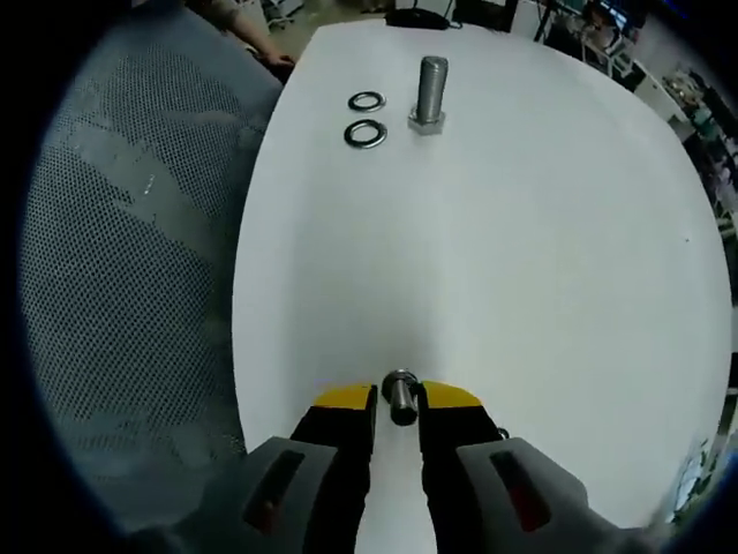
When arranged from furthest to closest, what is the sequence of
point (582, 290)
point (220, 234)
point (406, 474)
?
point (220, 234)
point (582, 290)
point (406, 474)

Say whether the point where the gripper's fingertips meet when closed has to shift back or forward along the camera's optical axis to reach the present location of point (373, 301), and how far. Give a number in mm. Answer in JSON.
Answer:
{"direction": "forward", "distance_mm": 23}

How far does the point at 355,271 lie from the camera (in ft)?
0.509

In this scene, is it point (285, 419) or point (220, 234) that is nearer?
point (285, 419)

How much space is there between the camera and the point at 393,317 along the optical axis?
148mm

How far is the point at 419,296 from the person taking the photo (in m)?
0.151

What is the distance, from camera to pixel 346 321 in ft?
0.486

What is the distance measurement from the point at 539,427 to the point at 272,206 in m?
0.261

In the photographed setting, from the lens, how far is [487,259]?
156mm

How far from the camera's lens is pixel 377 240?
0.525ft

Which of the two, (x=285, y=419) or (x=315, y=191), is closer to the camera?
(x=285, y=419)

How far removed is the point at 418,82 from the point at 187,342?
13.11 inches

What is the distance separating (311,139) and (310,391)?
20.2 centimetres

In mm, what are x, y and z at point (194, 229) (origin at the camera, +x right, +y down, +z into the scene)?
(-161, -41, 153)

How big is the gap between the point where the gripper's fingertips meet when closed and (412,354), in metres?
0.018

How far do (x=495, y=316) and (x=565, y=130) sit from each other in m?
0.247

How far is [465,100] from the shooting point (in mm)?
196

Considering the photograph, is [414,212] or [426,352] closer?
[426,352]

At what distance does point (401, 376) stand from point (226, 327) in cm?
14.6

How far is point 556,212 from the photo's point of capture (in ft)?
0.539

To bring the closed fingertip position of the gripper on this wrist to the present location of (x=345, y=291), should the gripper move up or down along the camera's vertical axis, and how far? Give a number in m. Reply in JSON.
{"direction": "up", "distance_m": 0.047}

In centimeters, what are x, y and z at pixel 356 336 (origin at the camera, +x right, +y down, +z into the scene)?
(-1.9, 3.6, 14.6)

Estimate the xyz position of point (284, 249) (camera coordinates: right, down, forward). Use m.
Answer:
(-0.072, -0.020, 0.160)

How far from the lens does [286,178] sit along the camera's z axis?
175 millimetres

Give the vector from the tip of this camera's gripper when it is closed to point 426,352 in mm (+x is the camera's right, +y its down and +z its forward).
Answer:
(12, -10, 15)

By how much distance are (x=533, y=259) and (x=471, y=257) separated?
0.050m

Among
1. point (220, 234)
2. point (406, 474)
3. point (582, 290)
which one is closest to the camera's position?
point (406, 474)
